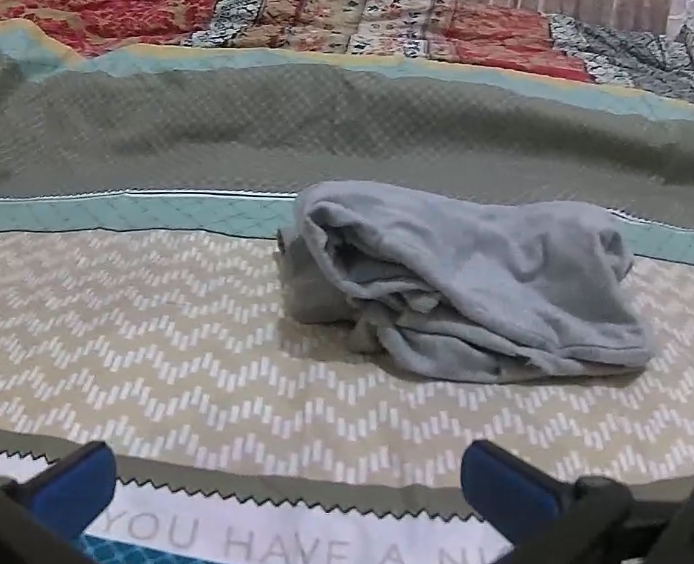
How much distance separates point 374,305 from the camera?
36.2 centimetres

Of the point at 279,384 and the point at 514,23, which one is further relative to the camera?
the point at 514,23

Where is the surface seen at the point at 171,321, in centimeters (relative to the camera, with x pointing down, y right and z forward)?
(2.9, -12.9, 39.3)

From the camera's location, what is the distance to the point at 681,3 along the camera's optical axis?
111.9 centimetres

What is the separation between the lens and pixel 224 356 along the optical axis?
36.8cm

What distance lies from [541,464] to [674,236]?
40.2cm

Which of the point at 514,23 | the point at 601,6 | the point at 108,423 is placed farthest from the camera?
the point at 601,6

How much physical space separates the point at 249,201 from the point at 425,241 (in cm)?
24.7

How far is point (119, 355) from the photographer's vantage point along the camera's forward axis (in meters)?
0.354

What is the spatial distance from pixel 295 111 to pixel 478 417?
18.54 inches

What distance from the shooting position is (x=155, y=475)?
278 mm

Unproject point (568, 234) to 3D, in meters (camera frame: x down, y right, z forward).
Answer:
(-0.037, 0.166, 0.387)

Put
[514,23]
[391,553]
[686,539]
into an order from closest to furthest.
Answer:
[686,539], [391,553], [514,23]

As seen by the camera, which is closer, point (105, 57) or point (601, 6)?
point (105, 57)

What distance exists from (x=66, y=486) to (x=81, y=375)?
0.863 feet

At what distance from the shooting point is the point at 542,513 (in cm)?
9.7

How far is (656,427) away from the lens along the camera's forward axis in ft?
1.040

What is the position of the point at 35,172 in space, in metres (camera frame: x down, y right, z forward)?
(-0.149, -0.400, 0.623)

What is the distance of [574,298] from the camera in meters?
0.378

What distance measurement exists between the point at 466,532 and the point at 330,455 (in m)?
0.090

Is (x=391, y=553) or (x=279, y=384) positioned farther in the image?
(x=279, y=384)

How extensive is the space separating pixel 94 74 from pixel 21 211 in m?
0.259

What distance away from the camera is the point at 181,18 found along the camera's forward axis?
0.907 m
